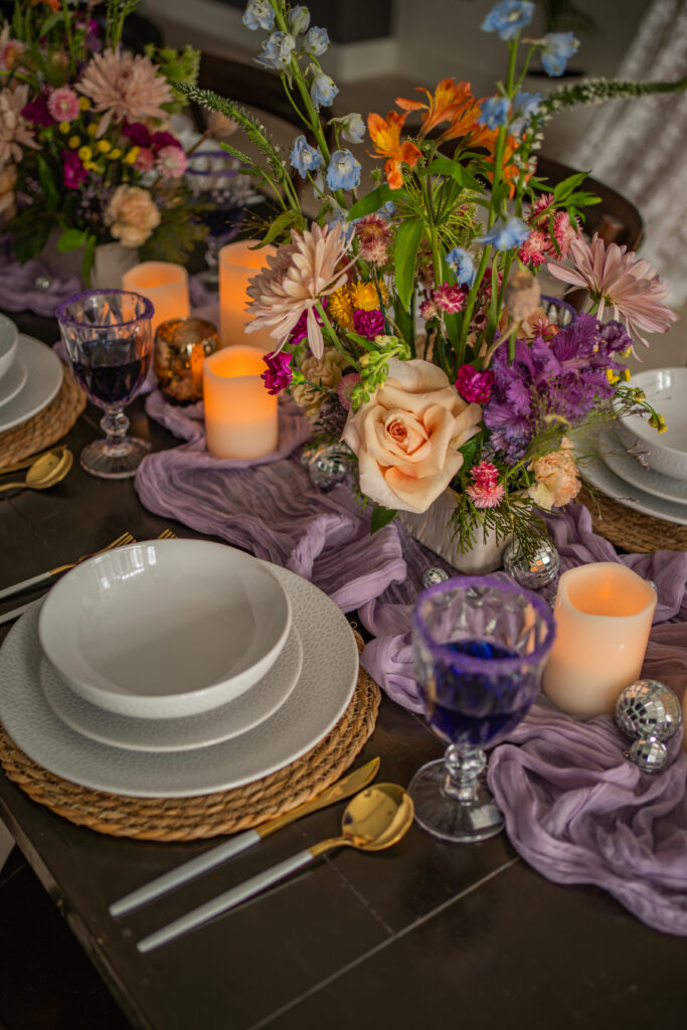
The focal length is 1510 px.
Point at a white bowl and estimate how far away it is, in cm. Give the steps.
Pixel: (164, 627)
Endpoints: (40, 639), (290, 614)
Size in pixels = √((290 - 40)² + (639 - 614)²) = 251 px
Real size ≈ 17.2 cm
Distance from the camera = focal length × real size / size in pixels = 1510 × 17.2 / 251 = 103.5 cm
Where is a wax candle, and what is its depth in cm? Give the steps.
Pixel: (598, 636)
Endpoints: (575, 714), (617, 563)
Size in pixels = √((617 - 575)² + (714 - 563)²) = 157 px
Real size ≈ 10.7 cm
Distance from the camera = focal length × real size / size in pixels = 1510 × 10.7 / 157 = 102.9 cm
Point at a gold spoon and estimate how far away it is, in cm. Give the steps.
Pixel: (356, 830)
Endpoints: (138, 948), (410, 800)
Size in pixels = √((410 - 138)² + (948 - 800)²) = 310 px
Real size ≈ 19.5 cm
Distance from the camera = focal length × real size / size in pixels = 1510 × 19.5 / 310 = 95.0 cm
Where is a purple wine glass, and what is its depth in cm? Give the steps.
Pixel: (474, 691)
Endpoints: (449, 840), (490, 577)
Size in pixels = √((490 - 449)² + (840 - 577)²) = 266 px
Real size ≈ 16.6 cm
Distance from the camera = focal length × real size / size in pixels = 1510 × 16.6 / 266 = 94.2 cm
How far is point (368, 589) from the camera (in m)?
1.130
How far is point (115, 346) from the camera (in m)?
1.266
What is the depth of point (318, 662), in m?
1.046
